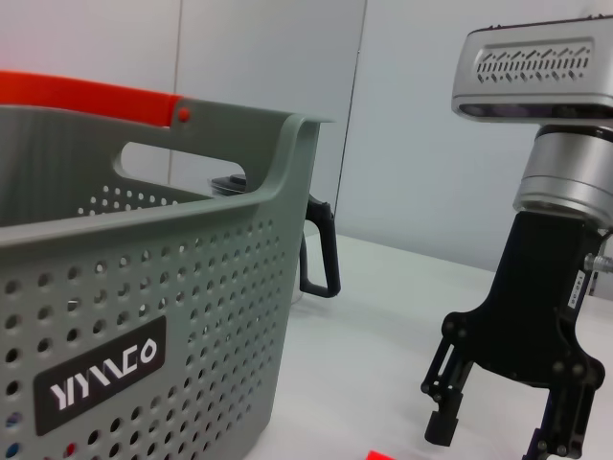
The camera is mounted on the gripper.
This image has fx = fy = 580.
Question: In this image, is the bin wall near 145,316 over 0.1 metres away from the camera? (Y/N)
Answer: Y

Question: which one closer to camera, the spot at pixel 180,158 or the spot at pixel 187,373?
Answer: The spot at pixel 187,373

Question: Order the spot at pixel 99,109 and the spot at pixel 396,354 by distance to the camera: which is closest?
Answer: The spot at pixel 99,109

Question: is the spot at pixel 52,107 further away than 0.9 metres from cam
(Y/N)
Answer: N

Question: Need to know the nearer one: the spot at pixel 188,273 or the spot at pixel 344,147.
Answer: The spot at pixel 188,273

